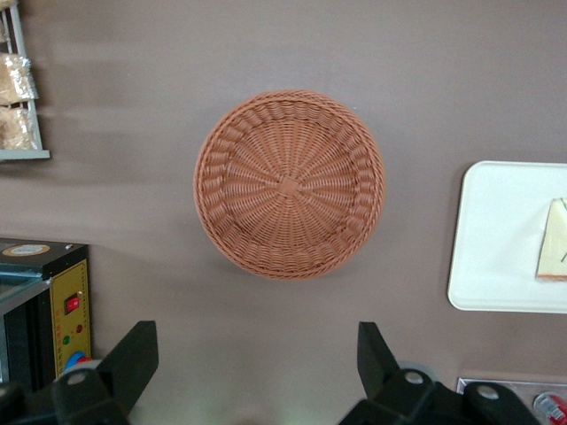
depth of point 525,16 approx. 20.8in
What depth does the camera see point 148,122 at? approx. 22.2in
Point 188,173 from point 350,400, distance? approx. 20.7in
the depth at point 16,69? approx. 20.1in
Find the distance between point 188,173 and the camera. approx. 22.8in
How far from point 160,21 is point 48,167? approx. 12.1in
Is point 350,400 nearer to the camera than point 160,21, or the other way round? point 160,21
distance from camera to point 48,167? approx. 22.8in
